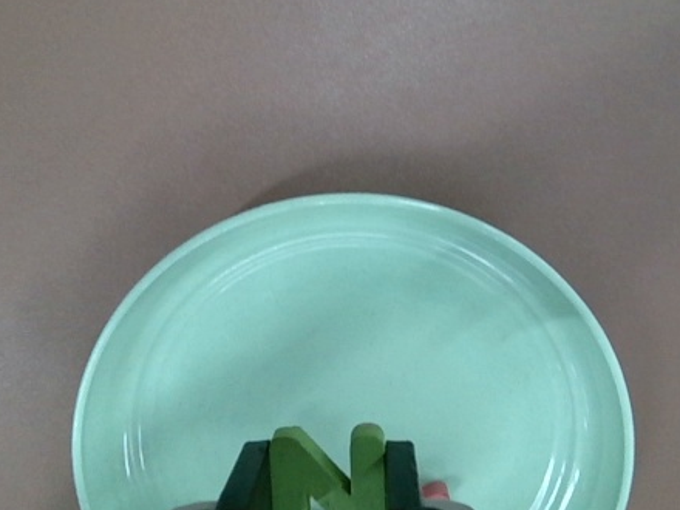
point (73, 31) camera distance = 20.6 cm.
point (93, 496) distance from viewpoint = 22.0 cm.
real distance point (119, 98) to point (476, 427) = 17.8 cm.
point (654, 278) depth value = 21.6 cm.
point (132, 428) distance to camera = 22.7 cm.
point (132, 428) to point (73, 31) straight line = 14.3 cm.
